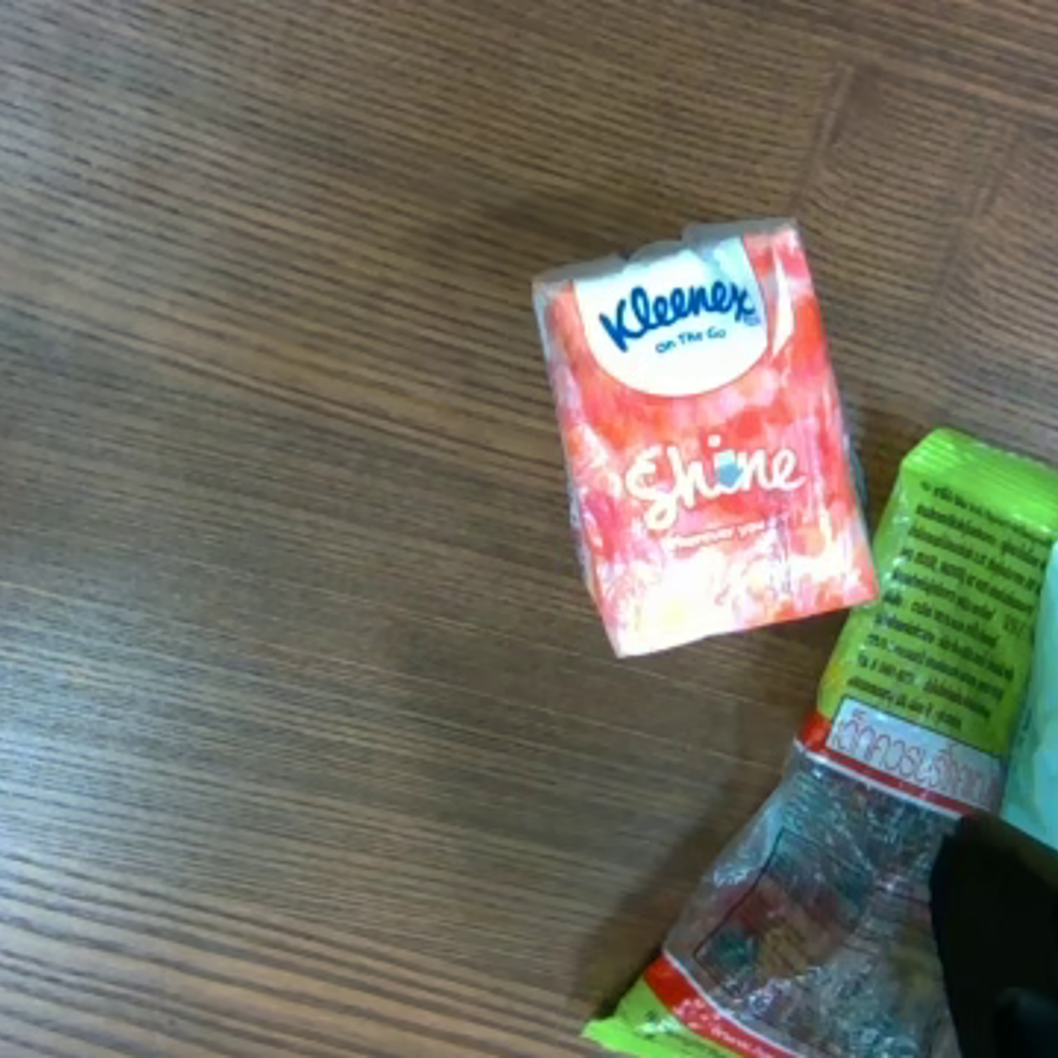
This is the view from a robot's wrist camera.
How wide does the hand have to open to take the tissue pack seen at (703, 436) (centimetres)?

5.2 cm

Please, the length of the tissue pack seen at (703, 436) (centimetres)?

7.4 cm

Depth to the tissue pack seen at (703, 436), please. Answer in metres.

0.176 m

